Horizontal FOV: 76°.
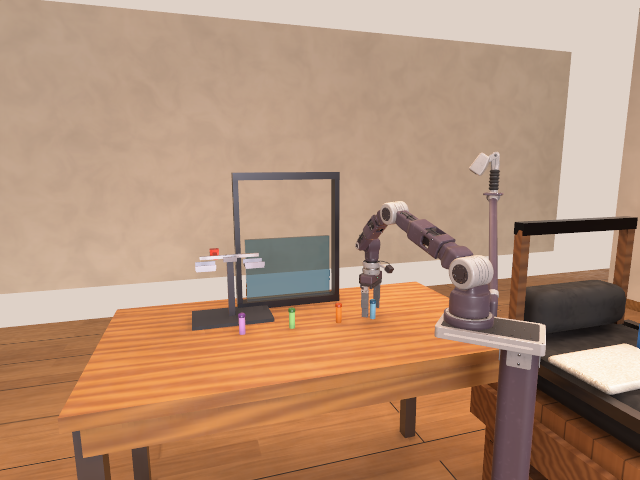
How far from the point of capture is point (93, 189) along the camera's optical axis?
4.84 m

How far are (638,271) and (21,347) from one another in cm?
556.5

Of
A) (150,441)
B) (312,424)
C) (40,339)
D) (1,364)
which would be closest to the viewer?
(150,441)

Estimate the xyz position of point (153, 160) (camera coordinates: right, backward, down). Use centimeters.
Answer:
(-201.5, -498.1, -96.2)

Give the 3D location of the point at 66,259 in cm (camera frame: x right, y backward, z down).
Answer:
(-300.4, -487.7, 23.1)

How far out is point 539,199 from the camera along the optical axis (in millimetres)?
6768

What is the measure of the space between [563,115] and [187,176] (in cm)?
590.8

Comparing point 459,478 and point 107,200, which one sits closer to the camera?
point 459,478

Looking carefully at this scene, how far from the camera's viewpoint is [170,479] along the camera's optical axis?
187.8 centimetres

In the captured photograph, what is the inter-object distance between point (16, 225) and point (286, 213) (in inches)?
123.21

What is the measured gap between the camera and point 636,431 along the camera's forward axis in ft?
3.77

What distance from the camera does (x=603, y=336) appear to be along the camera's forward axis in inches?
67.27

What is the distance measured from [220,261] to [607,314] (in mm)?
4464

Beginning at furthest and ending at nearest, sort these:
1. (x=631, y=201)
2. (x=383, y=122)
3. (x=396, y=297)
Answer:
(x=383, y=122) > (x=631, y=201) > (x=396, y=297)

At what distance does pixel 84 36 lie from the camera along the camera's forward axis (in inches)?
180.17

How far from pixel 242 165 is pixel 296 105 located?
1.06 metres

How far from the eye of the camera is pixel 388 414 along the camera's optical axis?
236.6 cm

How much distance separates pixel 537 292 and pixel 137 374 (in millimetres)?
1497

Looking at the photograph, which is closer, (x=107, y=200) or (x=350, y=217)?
(x=107, y=200)

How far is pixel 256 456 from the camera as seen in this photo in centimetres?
202.5

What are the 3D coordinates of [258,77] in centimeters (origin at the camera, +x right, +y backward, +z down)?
(-77.4, -518.2, -204.6)

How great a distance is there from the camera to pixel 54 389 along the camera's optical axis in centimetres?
265.9

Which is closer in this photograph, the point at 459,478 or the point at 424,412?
the point at 459,478
